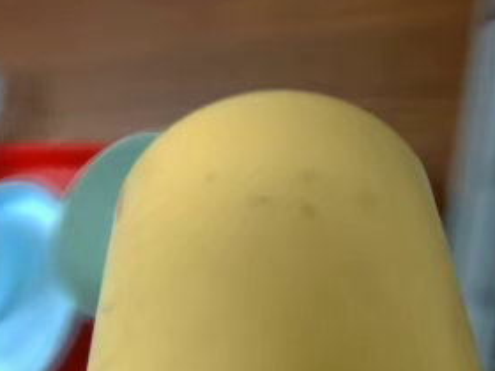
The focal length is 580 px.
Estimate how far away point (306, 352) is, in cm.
7.0
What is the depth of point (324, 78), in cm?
38.0
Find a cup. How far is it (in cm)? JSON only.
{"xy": [287, 327], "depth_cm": 7.2}
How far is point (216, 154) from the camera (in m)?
0.089
